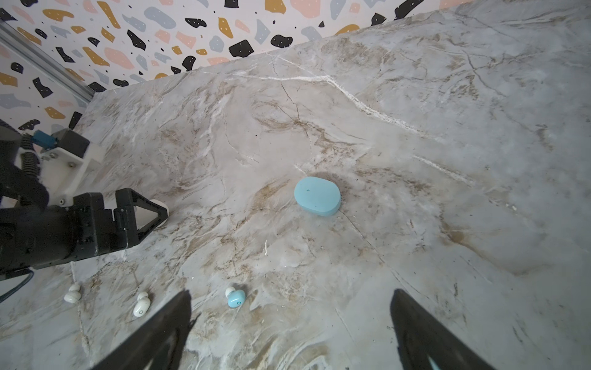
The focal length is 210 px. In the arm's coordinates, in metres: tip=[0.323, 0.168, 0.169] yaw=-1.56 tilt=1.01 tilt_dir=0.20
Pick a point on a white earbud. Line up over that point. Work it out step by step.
White earbud: at (142, 305)
Going straight down, the gripper lands at: (333, 306)
Error right in the image ≈ -0.251 m
Error up in the image ≈ 0.001 m
Image right, in the arm's axes = (cos(yaw), sin(yaw)) = (cos(-1.56), sin(-1.56)) = (0.011, -1.000)
Image up, in the arm's axes = (-sin(yaw), cos(yaw)) = (1.000, 0.011)
Move = error right · image right + error up · image up = -0.251 · (0.011, -1.000) + 0.001 · (1.000, 0.011) = (-0.002, 0.251) m
Target = tip + move = (0.323, 0.168) + (-0.002, 0.251) = (0.321, 0.419) m
Distance to move = √((-0.002)² + 0.251²) = 0.251 m
Lined up already (within 0.02 m)? 0.251 ≥ 0.02, so no
